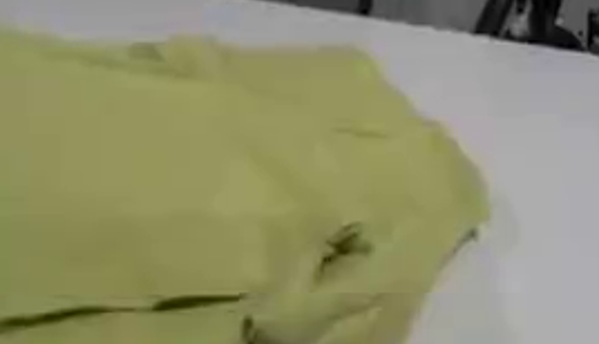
the shirt located at (39,150) distance to camera (cm): 39.5
the point at (550,175) camera distance (cm): 44.8
the point at (34,325) depth value (cm): 27.4
